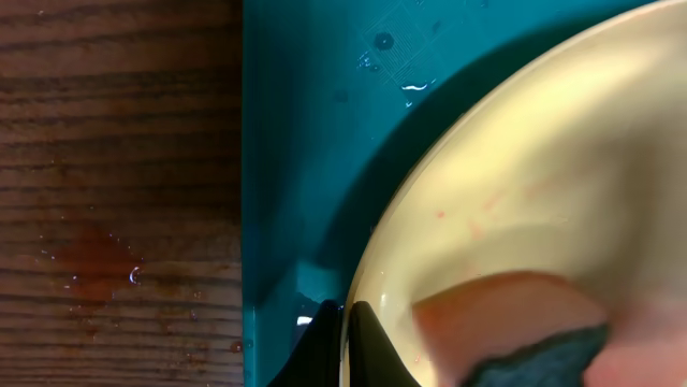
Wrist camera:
Distance, the spot at pixel (127, 247) to the point at (301, 161)?
around 5.7 centimeters
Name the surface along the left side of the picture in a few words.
dark brown wood
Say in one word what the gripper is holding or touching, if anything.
dish
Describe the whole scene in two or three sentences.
A pale, rounded dish sits on a teal surface beside dark brown wood with a reddish wet stain and small droplets. Inside the dish is a blurry pinkish-orange item with a dark green edge. The black tips of a gripper are at the bottom, by the rim of the dish.
